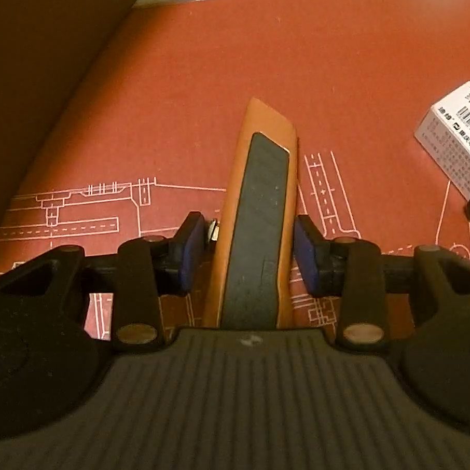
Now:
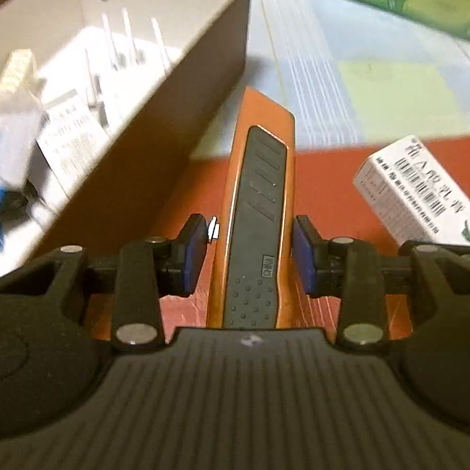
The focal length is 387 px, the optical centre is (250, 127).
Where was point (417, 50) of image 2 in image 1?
out of view
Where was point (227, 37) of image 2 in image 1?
out of view
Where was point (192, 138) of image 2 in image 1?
out of view
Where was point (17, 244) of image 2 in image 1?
out of view
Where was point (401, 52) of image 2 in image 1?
out of view
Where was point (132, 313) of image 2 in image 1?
on the gripper
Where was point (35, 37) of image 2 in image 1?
out of view
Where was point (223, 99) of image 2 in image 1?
out of view
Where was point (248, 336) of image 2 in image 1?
on the gripper
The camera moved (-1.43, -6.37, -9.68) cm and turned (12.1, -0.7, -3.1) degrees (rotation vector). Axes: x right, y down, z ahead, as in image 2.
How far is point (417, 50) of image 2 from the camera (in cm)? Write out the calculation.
Same point in image 1: out of view, so can't triangulate
Depth by eye: about 50.3 cm
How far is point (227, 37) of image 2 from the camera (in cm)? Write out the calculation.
Same point in image 1: out of view, so can't triangulate
Depth by eye: about 34.6 cm
